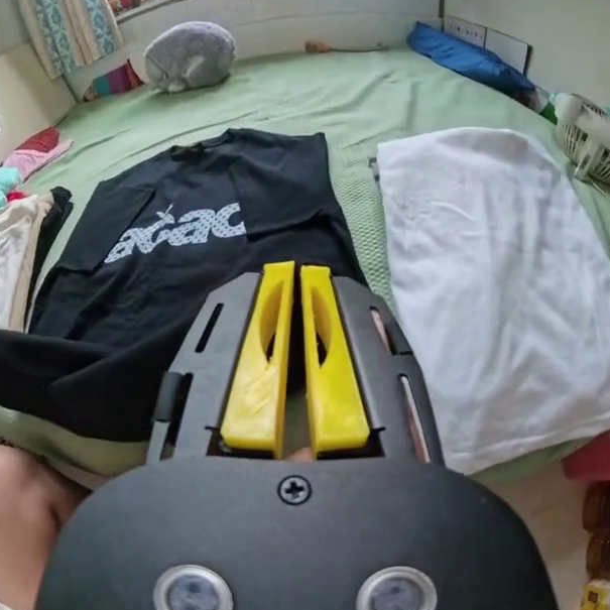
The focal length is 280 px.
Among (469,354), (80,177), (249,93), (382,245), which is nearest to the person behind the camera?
(469,354)

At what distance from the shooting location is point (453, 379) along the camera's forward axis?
0.224 meters

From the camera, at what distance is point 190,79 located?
2.963 ft

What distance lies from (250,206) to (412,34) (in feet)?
4.983

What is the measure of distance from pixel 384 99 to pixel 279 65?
0.717 meters

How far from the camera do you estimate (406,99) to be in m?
0.631

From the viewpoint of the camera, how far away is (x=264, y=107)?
708 mm

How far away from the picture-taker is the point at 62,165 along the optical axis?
2.415ft

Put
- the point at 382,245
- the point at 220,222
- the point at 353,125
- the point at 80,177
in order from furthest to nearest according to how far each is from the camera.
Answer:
the point at 80,177
the point at 353,125
the point at 220,222
the point at 382,245

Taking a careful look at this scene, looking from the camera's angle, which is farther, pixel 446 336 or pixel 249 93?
pixel 249 93

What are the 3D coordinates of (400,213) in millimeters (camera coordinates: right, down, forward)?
(113, -105, 306)

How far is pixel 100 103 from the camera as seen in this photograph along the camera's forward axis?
1.117 meters

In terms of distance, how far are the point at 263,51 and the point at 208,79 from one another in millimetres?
504

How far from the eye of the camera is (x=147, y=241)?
1.438 feet

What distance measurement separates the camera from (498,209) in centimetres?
25.4

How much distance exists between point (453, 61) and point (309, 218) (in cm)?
110.8

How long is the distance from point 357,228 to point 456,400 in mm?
261

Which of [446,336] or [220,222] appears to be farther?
[220,222]

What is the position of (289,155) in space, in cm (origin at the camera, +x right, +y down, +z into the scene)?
(-2.9, -28.9, 49.8)

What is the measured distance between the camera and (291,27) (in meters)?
1.036

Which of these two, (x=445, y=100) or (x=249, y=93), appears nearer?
(x=445, y=100)

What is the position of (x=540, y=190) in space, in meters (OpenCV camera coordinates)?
(0.314, -0.142, 0.274)

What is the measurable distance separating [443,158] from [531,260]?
16.2cm
